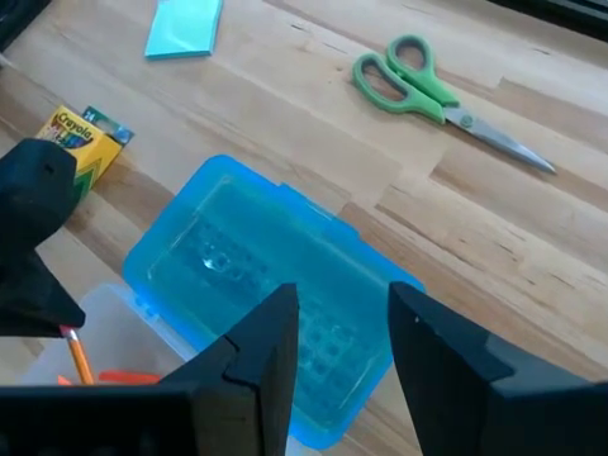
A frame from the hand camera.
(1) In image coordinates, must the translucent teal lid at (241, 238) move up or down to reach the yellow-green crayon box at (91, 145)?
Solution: up
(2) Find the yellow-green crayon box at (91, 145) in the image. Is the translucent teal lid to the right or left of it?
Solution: right
